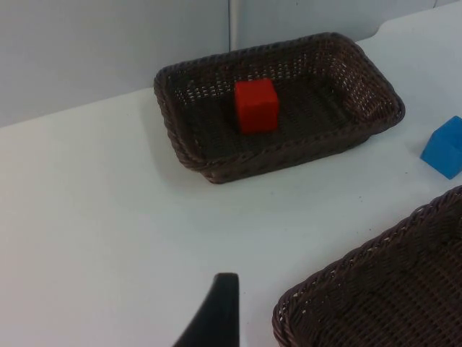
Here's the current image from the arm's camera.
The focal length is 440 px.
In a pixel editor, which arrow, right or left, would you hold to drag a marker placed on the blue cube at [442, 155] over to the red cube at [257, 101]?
left
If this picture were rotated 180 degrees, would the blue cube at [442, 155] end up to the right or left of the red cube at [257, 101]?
left
